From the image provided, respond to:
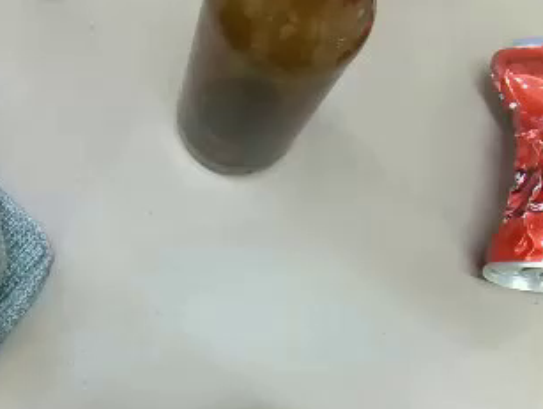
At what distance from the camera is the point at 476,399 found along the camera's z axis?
11.08 inches

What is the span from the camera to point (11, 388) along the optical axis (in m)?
0.236

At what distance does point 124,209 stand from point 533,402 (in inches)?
8.56

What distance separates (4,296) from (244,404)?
11.0 centimetres

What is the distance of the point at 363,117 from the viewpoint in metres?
0.307

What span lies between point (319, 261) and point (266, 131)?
0.238 ft

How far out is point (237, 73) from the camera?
20.4 centimetres

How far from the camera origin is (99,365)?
0.810ft

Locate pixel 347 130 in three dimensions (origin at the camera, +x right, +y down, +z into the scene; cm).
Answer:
(3.7, -3.6, 30.4)

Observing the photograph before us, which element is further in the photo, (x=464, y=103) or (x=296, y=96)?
(x=464, y=103)

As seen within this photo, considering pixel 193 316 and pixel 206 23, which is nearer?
pixel 206 23

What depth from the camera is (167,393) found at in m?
0.250

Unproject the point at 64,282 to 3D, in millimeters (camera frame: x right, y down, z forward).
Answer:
(-86, 31, 253)

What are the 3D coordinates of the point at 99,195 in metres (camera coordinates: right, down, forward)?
(-0.074, -0.005, 0.267)

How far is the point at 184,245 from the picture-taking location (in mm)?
269

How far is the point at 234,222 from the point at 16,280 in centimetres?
9.6

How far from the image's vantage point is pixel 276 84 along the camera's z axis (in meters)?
0.201

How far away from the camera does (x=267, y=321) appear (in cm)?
26.9

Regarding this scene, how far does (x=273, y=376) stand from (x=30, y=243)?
0.383 feet

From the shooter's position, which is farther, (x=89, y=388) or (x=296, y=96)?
(x=89, y=388)

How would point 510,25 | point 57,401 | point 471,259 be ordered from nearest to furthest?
1. point 57,401
2. point 471,259
3. point 510,25

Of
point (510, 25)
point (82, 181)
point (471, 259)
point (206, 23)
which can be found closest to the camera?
point (206, 23)
